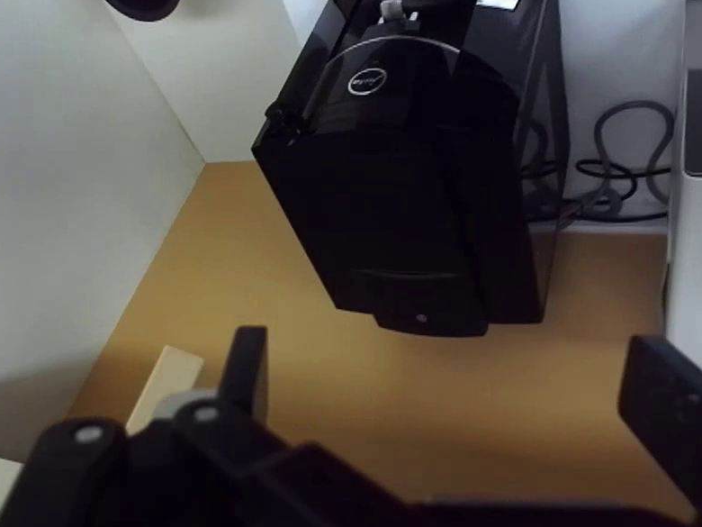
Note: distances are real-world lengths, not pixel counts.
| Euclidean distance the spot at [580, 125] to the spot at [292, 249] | 54.8 centimetres |
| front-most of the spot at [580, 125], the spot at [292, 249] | the spot at [580, 125] |
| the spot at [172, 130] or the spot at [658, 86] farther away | the spot at [172, 130] |
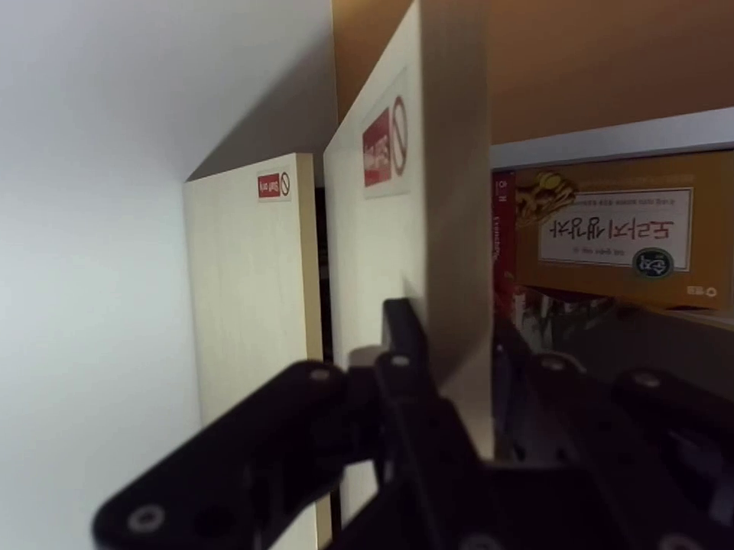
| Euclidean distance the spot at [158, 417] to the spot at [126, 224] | 35.5 centimetres |
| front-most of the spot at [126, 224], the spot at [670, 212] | the spot at [670, 212] |
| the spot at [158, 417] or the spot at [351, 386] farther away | the spot at [158, 417] |
